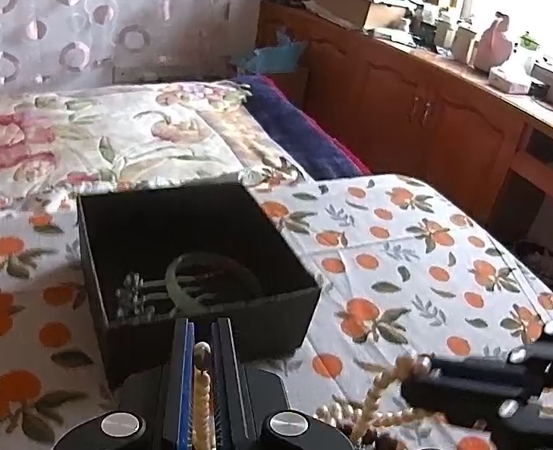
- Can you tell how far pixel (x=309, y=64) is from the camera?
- 202.0 centimeters
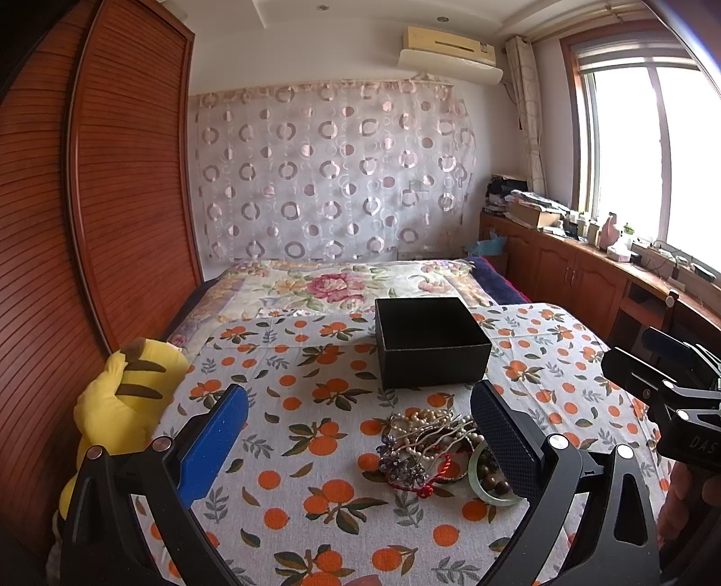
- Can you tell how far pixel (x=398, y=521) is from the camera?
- 17.2 centimeters
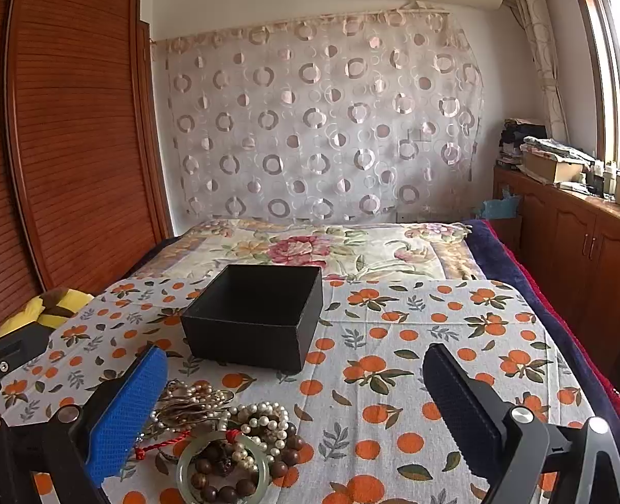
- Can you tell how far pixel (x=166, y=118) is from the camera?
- 211.5 centimeters
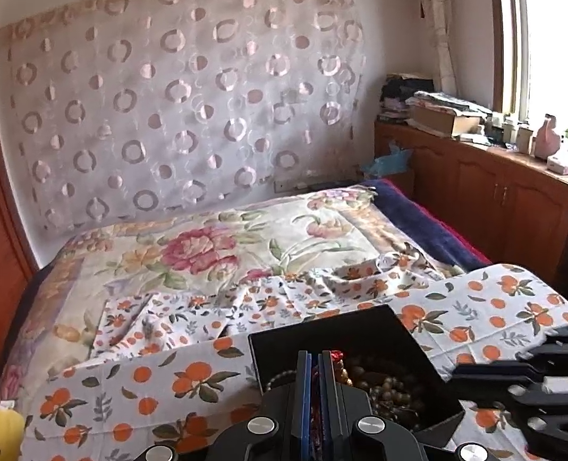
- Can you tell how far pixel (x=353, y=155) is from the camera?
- 222.2 centimeters
